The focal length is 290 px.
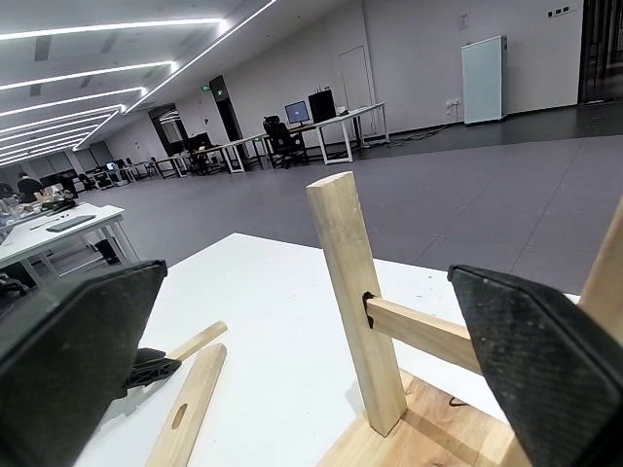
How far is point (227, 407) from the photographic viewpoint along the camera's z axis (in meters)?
0.34

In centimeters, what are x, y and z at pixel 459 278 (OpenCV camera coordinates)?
(4.5, 0.9, 9.0)

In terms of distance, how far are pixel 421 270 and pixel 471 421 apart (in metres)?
0.26

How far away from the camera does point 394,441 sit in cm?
24.0

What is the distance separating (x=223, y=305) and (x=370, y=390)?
38.0 centimetres

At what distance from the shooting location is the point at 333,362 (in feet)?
1.19

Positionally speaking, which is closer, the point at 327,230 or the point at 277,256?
the point at 327,230

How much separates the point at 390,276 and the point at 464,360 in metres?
0.32

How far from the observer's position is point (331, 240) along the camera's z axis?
0.697 feet

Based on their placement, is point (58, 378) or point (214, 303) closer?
point (58, 378)

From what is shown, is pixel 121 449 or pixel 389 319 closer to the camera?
pixel 389 319

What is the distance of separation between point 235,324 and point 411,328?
0.36m

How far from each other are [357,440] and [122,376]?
234 mm

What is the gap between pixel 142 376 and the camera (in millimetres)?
393

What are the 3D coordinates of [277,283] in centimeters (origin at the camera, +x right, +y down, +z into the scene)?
(-6.2, 6.4, 57.0)

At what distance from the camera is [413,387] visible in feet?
0.90

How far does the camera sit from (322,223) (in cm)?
21.1

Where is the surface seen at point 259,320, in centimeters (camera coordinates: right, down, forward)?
(-8.2, 11.4, 47.9)

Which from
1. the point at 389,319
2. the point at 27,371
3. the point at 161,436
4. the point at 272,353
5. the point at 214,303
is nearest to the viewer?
the point at 27,371

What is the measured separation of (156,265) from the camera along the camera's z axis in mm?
91

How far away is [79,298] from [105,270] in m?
0.01

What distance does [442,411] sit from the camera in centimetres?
25.0

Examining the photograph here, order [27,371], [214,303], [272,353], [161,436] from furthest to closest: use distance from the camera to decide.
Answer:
[214,303], [272,353], [161,436], [27,371]
